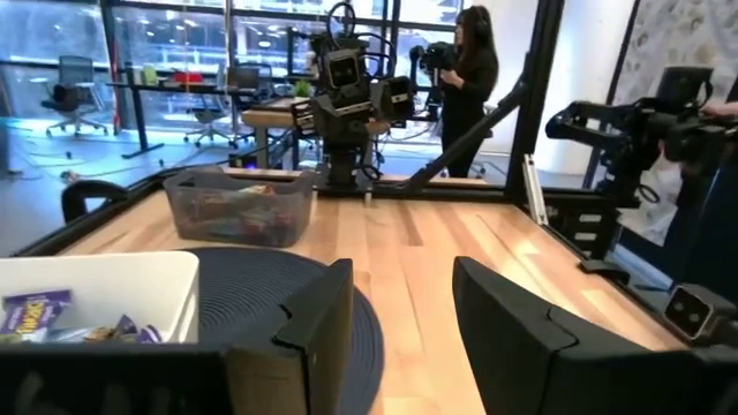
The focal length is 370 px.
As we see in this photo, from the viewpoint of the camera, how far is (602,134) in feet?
2.680

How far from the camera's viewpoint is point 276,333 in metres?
0.063

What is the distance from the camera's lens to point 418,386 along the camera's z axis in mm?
313

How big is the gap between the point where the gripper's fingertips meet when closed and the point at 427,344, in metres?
0.280

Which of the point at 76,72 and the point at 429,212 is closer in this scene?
the point at 429,212

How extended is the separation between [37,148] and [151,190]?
433.6 cm

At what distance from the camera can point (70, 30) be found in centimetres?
401.3

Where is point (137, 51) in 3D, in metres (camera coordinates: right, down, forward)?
(-2.602, -1.782, 4.116)

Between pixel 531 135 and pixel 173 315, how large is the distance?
0.702 metres

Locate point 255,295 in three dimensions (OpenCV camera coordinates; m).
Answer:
(-0.130, 0.095, 0.419)

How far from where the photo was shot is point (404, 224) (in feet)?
2.152

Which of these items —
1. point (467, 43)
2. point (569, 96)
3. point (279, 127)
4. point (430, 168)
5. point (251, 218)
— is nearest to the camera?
point (251, 218)

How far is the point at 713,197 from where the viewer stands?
2034mm

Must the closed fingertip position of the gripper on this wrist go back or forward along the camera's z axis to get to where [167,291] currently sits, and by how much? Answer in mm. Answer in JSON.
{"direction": "forward", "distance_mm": 222}

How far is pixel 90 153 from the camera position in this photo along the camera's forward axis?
3.734 m

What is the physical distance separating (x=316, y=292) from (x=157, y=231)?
0.574 meters

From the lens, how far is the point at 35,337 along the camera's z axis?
0.307 m

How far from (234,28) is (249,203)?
4378mm

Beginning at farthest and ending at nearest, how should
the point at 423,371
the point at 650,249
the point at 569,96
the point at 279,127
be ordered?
the point at 569,96 > the point at 650,249 > the point at 279,127 > the point at 423,371

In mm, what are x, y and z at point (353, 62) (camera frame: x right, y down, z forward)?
(-28, -227, 570)

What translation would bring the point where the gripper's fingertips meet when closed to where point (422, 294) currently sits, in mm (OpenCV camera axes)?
(51, 80, 336)

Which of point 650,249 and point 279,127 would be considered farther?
point 650,249

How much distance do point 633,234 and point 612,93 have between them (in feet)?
3.808

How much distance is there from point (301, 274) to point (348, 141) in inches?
12.90

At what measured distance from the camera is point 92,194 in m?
0.611

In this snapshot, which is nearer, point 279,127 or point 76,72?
point 279,127

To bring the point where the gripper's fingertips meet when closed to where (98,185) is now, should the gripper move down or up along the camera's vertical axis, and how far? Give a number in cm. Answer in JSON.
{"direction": "up", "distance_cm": 6.2}
